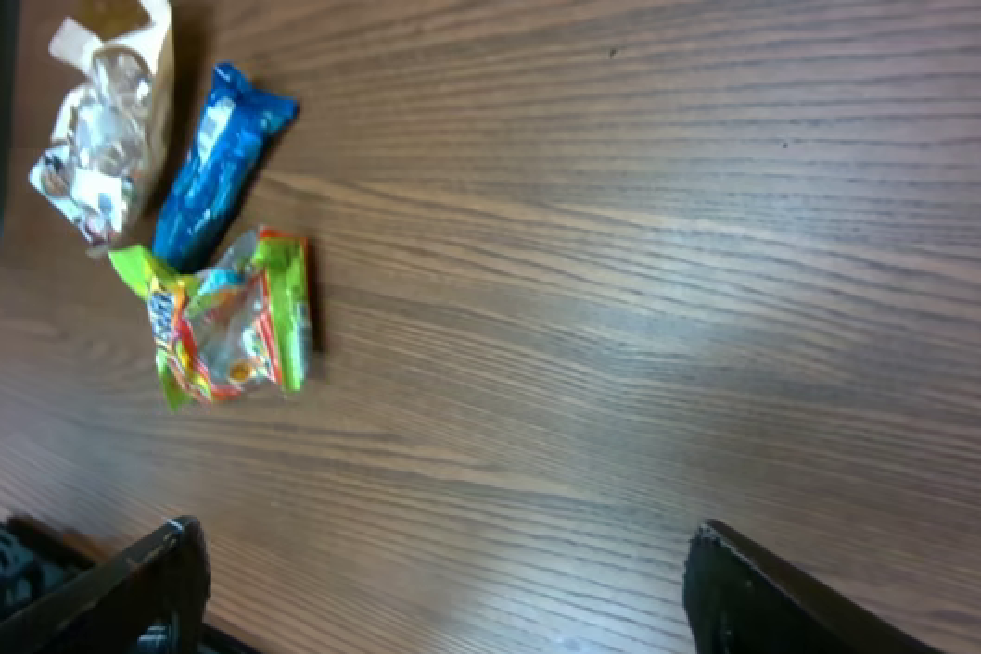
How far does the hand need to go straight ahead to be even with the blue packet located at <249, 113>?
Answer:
The approach depth from the fingertips to the blue packet located at <249, 113> is about 0.361 metres.
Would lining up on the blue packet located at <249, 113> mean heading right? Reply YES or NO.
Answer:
NO
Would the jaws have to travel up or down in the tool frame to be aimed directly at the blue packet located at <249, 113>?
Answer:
In the end effector's frame, pointing straight at the blue packet located at <249, 113> requires the gripper to move up.
